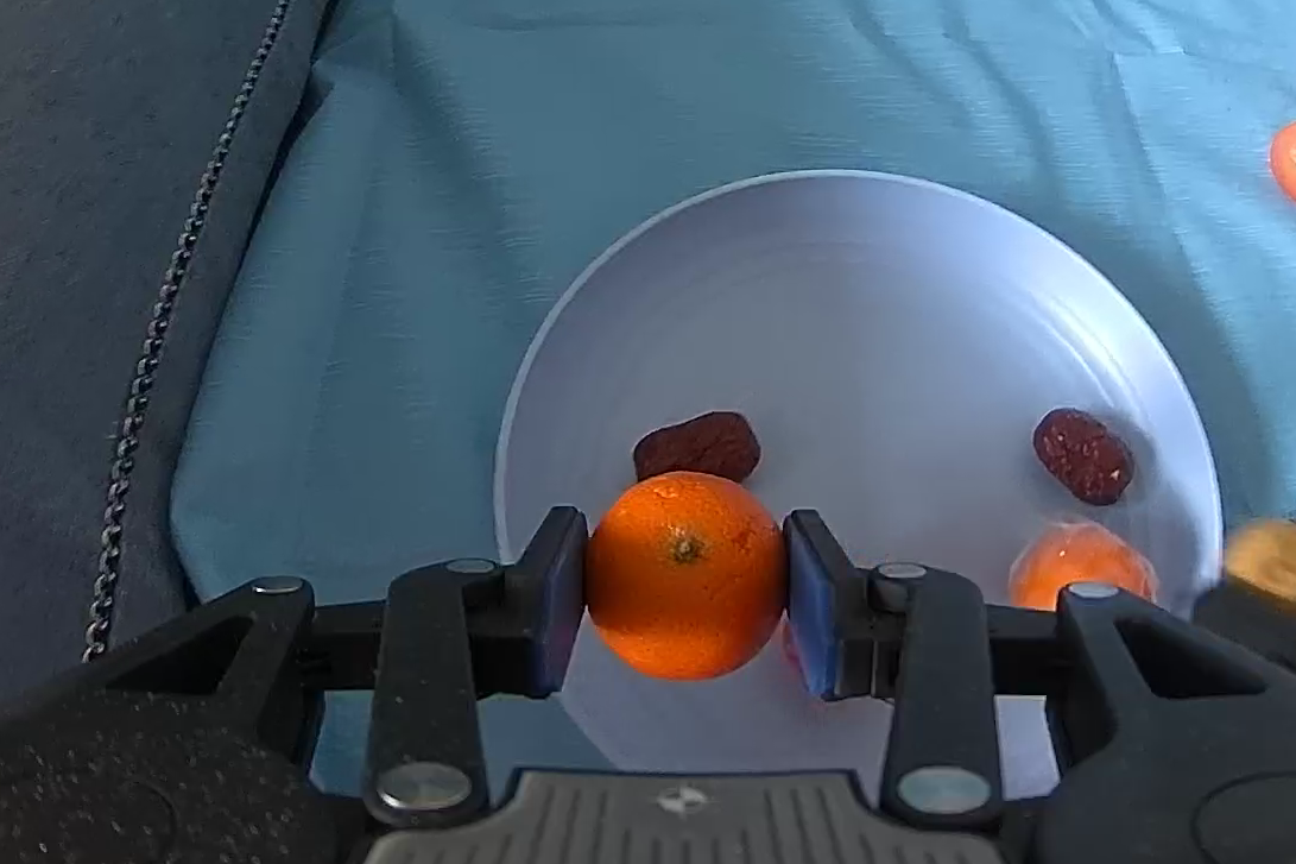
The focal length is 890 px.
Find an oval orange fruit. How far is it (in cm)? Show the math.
Pixel: (684, 554)
Edge pixels: (686, 472), (686, 679)
Apparent size = 679 − 472 = 207 px
True size ≈ 3.4 cm
Distance = focal length × true size / apparent size = 890 × 3.4 / 207 = 14.6 cm
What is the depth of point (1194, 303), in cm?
28.5
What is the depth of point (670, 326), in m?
0.252
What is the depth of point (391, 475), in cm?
23.4
